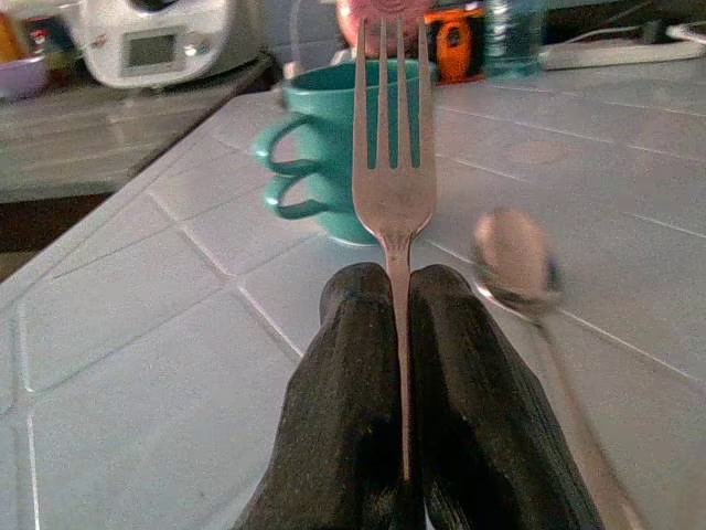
Is the metal fork near (395, 199) nearer to the camera than the metal spoon near (517, 260), or the other way round?
Answer: the metal fork
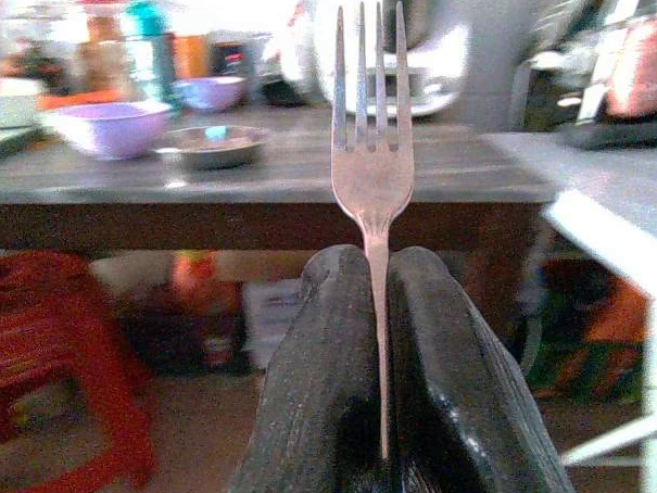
Is the point at (498, 197) nearer to the camera than the metal fork near (369, 150), or the other way round?
Answer: the metal fork near (369, 150)
